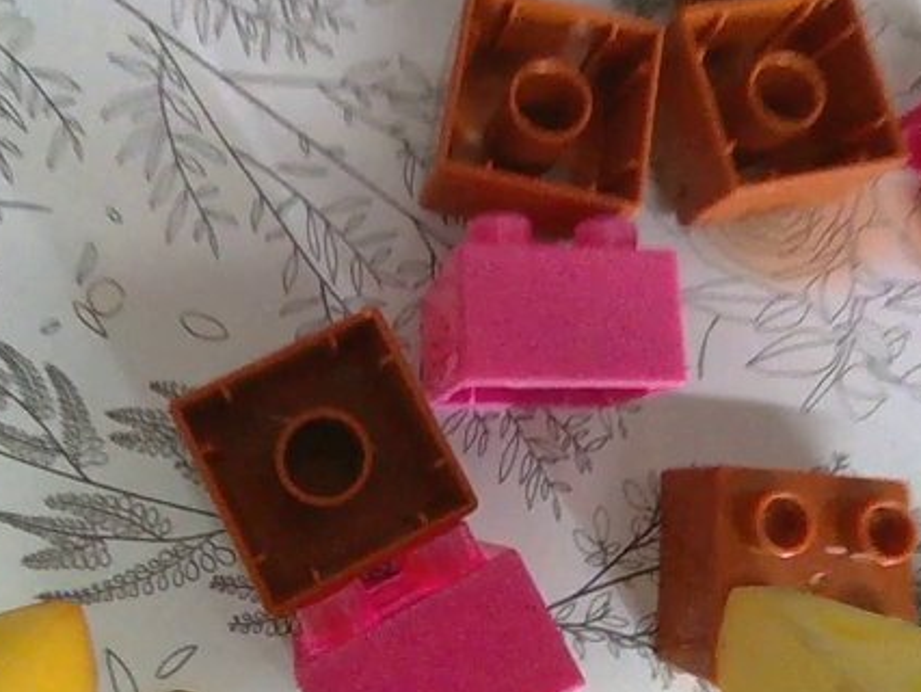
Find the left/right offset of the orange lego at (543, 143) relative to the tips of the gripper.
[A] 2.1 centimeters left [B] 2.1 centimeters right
B

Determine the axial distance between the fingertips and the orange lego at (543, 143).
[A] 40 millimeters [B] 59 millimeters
B

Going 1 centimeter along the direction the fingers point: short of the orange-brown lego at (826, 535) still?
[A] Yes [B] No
A

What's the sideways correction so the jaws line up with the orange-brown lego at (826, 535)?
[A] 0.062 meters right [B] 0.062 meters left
A

